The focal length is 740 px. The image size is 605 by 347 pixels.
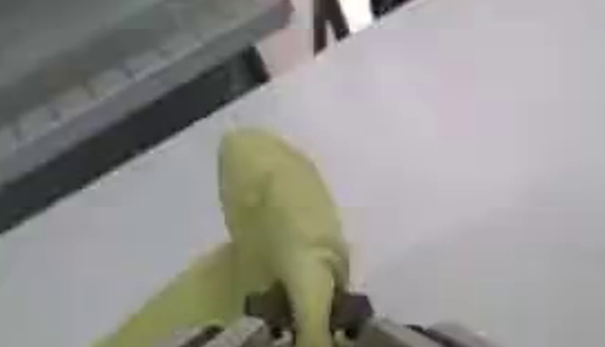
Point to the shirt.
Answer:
(283,230)

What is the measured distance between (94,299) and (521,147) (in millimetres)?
242

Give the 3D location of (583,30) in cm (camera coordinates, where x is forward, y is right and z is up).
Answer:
(46.1, 17.4, 9.0)

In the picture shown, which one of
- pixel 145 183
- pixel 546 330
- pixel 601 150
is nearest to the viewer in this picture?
pixel 546 330

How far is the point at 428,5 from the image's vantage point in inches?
24.06

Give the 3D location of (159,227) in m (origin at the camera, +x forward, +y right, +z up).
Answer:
(0.452, -0.089, -0.033)

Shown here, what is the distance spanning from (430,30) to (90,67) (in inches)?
28.89

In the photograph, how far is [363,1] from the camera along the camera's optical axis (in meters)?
1.417

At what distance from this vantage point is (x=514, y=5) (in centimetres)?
53.8

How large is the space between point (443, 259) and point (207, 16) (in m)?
0.895

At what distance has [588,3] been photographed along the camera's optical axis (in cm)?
49.2

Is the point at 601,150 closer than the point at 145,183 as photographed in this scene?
Yes

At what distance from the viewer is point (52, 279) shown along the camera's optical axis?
0.449 meters

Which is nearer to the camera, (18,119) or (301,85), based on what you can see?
(301,85)

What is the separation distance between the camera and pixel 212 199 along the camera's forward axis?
457mm

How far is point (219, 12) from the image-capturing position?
112.8 centimetres

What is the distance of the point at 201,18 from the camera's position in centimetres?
114.3

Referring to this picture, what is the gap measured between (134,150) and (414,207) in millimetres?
1039
